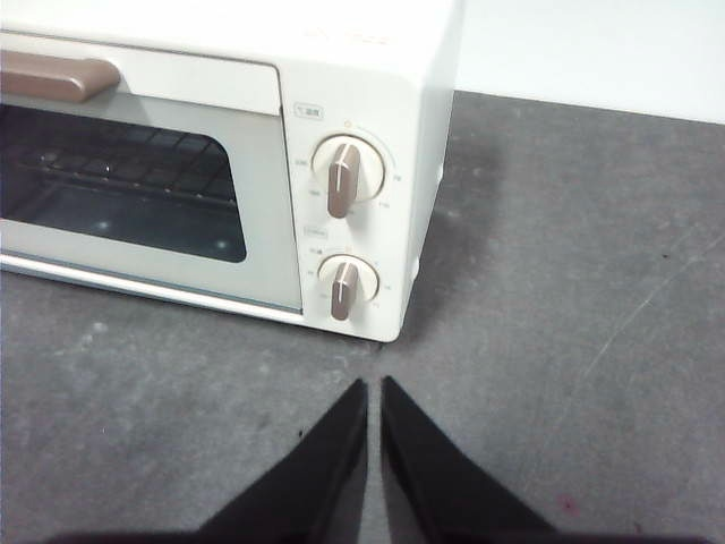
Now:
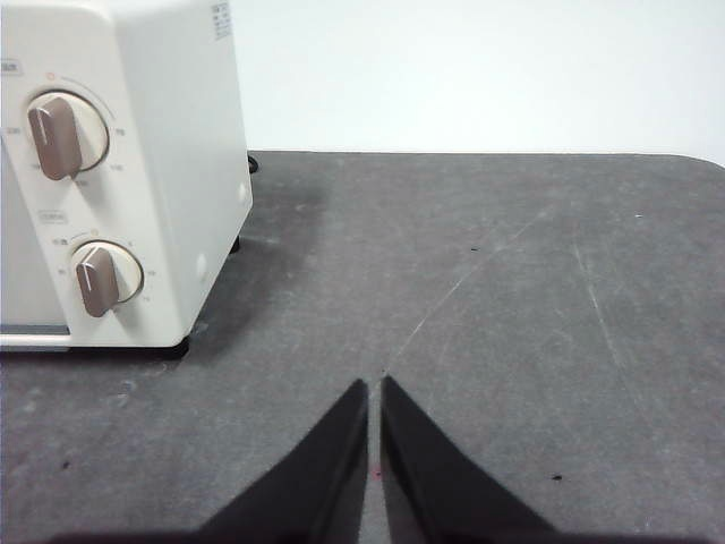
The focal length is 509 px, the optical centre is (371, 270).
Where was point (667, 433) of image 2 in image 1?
out of view
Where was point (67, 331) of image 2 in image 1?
[300, 312]
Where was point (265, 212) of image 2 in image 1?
[443, 174]
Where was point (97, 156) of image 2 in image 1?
[370, 194]
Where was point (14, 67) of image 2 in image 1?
[316, 112]
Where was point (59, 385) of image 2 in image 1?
[285, 351]
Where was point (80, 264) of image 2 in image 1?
[338, 282]
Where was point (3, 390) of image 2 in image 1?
[238, 347]
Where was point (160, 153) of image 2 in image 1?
[419, 188]
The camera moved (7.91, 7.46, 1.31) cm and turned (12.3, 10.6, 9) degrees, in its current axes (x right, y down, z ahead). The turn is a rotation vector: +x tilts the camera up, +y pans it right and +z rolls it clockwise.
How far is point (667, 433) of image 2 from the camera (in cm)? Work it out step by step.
Same point in image 1: out of view, so can't triangulate
Estimated depth ≈ 28.7 cm
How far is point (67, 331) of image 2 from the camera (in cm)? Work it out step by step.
Same point in image 1: (300, 312)
Lens distortion: small
Corrected for the turn = (300, 312) rotated by (-12.3, -10.6, -9) degrees = (212, 450)
Parallax in x = 212 - 67 = 145 px
Pixels from centre = 212 - 371 = -159 px
Depth = (focal length · move right - pixels from centre · move ahead) / parallax = (509 · 7.91 - (-159) · 1.31) / 145 = (4026.19 - (-208.29)) / 145 = 4234.48 / 145 = 29.2 cm
